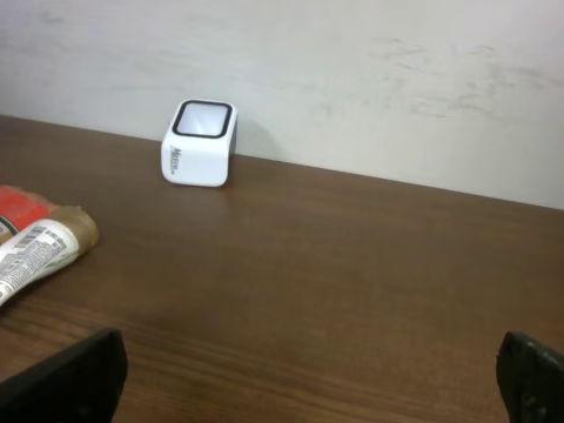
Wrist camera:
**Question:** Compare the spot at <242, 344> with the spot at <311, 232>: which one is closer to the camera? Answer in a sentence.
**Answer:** The closer one is the spot at <242, 344>.

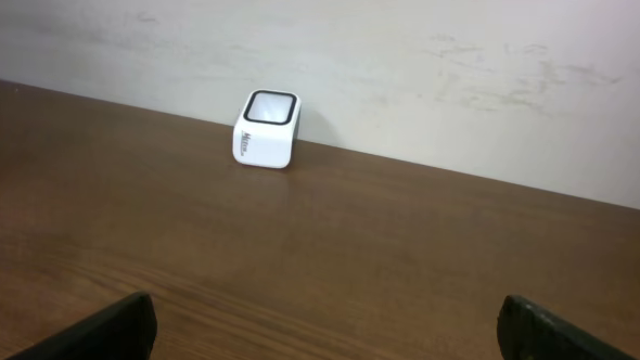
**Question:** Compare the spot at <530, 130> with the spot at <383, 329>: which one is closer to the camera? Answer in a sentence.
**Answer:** The closer one is the spot at <383, 329>.

